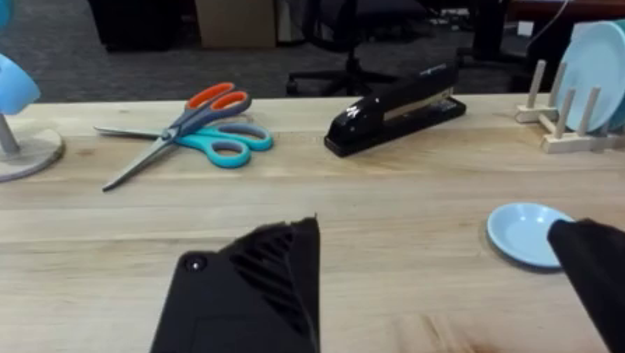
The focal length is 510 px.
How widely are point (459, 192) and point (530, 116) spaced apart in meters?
0.178

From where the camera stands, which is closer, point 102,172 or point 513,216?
point 513,216

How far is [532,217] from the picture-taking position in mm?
445

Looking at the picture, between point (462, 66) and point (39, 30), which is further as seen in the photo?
point (39, 30)

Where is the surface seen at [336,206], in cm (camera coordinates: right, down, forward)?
(2.2, 2.8, 47.5)

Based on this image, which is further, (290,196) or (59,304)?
(290,196)

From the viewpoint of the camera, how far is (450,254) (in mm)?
418

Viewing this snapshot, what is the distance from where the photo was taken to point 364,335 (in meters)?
0.353

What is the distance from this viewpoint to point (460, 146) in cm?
55.7

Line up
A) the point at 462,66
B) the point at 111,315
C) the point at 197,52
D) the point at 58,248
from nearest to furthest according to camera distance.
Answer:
the point at 111,315 → the point at 58,248 → the point at 462,66 → the point at 197,52

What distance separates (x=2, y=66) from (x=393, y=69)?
2.538 metres

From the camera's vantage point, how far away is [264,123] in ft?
1.990

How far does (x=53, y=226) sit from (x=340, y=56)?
8.839ft

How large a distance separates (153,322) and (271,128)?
292 millimetres

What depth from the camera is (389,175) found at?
0.514 metres

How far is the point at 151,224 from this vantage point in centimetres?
45.9

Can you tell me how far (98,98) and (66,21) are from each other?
1357mm

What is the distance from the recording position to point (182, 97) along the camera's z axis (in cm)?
261.3

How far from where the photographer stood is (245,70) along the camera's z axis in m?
2.867

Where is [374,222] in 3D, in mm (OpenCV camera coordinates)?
(55, 41, 454)

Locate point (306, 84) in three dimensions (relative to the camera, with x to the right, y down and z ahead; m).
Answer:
(-0.029, -0.483, 2.711)

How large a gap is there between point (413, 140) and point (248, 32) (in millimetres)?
2703

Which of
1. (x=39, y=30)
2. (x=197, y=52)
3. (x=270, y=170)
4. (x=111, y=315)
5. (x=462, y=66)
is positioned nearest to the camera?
(x=111, y=315)
